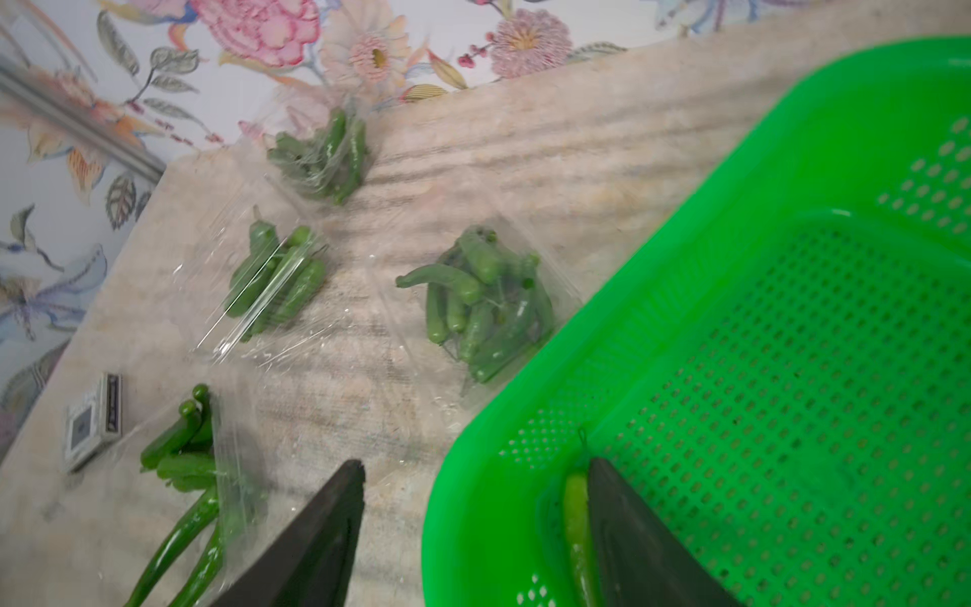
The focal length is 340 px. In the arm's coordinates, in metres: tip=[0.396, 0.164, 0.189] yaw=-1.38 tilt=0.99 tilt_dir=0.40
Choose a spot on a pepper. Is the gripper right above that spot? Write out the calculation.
Pepper: pixel (575, 525)
Spot straight below the gripper: (545, 486)
Offset right in the picture ≈ 0.016 m
Offset up in the picture ≈ -0.020 m
Picture right, in the arm's axes = (cos(yaw), sin(yaw)) = (cos(-1.38), sin(-1.38)) = (0.190, -0.982)
Picture up, in the arm's axes = (-sin(yaw), cos(yaw)) = (0.982, 0.190)
Move = offset right · picture right + offset up · picture up = 0.016 · (0.190, -0.982) + (-0.020) · (0.982, 0.190) = (-0.017, -0.020) m
Target = tip + move = (0.396, 0.164) + (-0.017, -0.020) = (0.379, 0.144) m
Distance to move = √((-0.017)² + (-0.020)²) = 0.026 m
Lined up (within 0.02 m)? 0.026 ≥ 0.02, so no
